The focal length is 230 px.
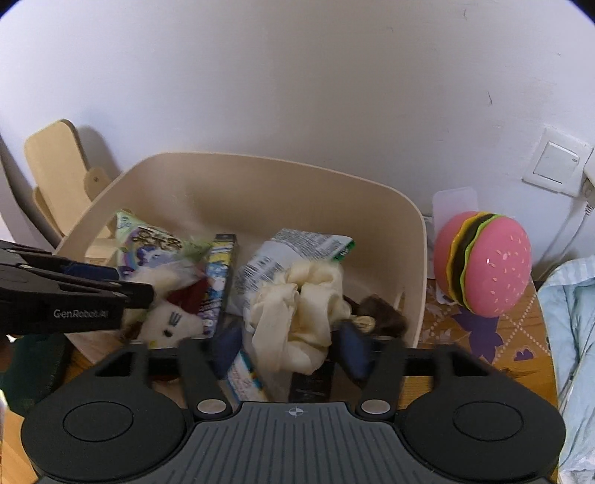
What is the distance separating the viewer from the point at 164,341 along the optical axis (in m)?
0.14

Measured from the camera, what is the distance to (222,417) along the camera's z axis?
0.160 ft

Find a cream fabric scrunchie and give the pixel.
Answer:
[297, 308]

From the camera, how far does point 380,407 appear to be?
5.1cm

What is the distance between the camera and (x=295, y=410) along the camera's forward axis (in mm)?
53

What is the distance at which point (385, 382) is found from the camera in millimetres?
62

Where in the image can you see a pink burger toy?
(486, 260)

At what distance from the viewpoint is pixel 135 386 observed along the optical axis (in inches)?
2.01

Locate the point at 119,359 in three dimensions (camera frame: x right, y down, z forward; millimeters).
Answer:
(-72, 45, 65)

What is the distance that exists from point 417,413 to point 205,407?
6.0 cm

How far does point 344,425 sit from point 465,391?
0.04 m

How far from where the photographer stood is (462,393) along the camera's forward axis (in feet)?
0.15

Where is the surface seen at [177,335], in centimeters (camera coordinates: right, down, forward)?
(-9.0, 6.6, 15.0)

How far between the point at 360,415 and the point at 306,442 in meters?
0.02

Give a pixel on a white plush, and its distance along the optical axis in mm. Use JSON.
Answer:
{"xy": [171, 319], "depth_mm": 154}

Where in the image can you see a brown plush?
[382, 312]

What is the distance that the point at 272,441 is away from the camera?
0.04m
